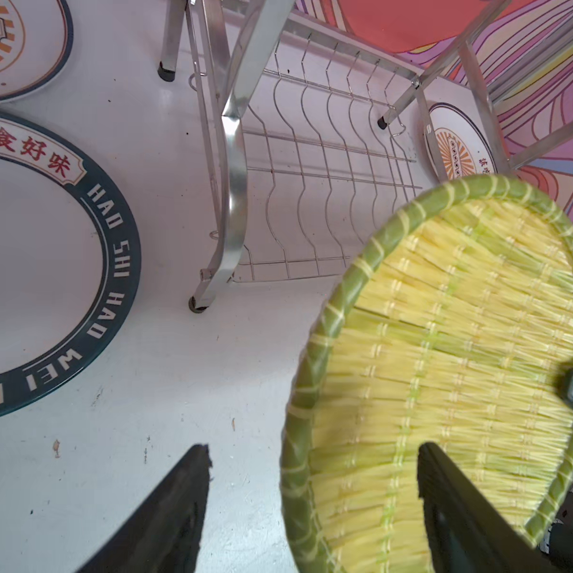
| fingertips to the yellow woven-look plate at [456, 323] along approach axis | 47 mm |
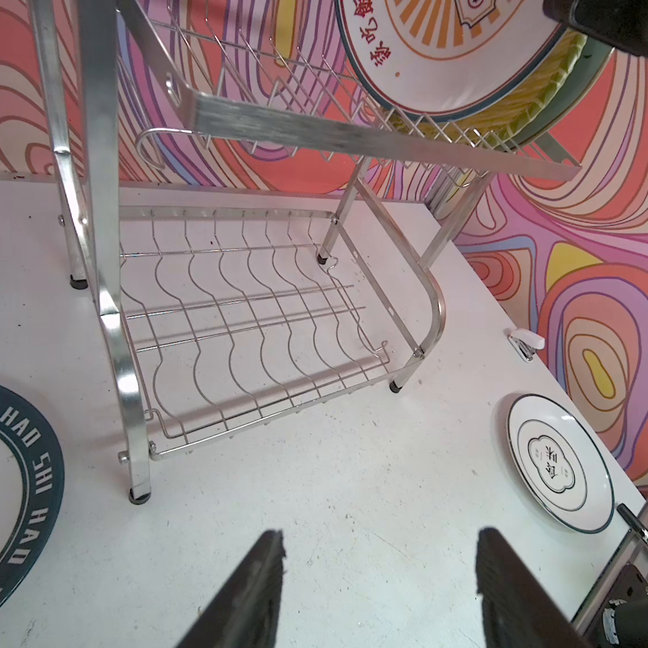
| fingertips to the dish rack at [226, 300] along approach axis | 393 mm |
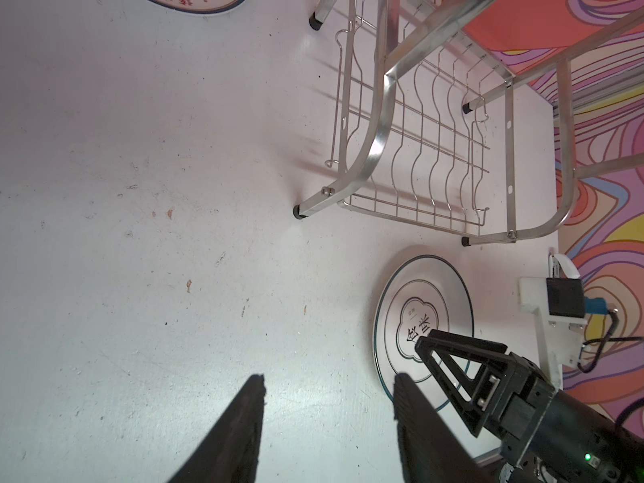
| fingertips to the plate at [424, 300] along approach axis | 260 mm |
